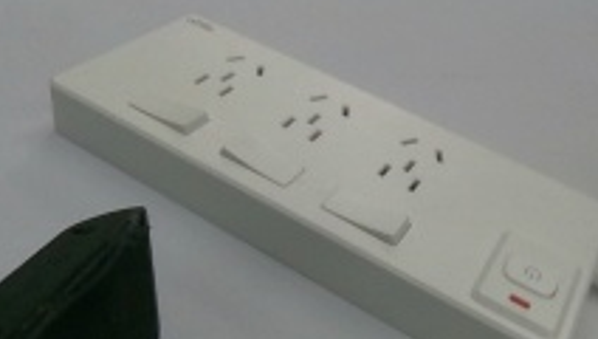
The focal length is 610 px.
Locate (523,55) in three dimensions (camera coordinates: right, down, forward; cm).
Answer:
(14.0, -7.1, 37.5)

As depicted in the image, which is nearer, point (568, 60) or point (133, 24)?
point (133, 24)

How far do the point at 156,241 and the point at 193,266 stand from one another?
0.02 metres

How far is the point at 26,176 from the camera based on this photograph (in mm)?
242

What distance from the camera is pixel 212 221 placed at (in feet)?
0.76

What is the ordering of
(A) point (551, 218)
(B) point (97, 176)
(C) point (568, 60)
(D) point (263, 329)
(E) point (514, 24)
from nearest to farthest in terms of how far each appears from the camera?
1. (D) point (263, 329)
2. (A) point (551, 218)
3. (B) point (97, 176)
4. (C) point (568, 60)
5. (E) point (514, 24)

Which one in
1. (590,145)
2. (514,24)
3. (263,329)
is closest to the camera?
(263,329)

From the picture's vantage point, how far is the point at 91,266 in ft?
0.25

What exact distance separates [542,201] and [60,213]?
0.18 m

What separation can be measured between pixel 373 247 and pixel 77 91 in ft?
0.43

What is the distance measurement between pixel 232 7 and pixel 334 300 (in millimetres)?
221

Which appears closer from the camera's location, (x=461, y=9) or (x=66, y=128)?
(x=66, y=128)

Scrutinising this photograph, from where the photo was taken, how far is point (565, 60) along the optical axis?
0.38 metres

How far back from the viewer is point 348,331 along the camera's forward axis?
20.2 centimetres

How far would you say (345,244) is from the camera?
201mm

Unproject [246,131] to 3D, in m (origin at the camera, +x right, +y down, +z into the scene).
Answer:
(-0.019, -0.014, 0.240)

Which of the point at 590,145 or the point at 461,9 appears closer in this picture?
the point at 590,145

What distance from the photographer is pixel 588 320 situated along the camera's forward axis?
21.6 cm

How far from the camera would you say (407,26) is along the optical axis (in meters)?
0.38

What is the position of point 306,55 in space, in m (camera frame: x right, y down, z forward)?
(0.005, -0.062, 0.340)

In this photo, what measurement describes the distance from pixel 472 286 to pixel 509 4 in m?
0.30

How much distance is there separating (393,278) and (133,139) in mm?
111

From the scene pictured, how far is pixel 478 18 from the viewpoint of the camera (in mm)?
407
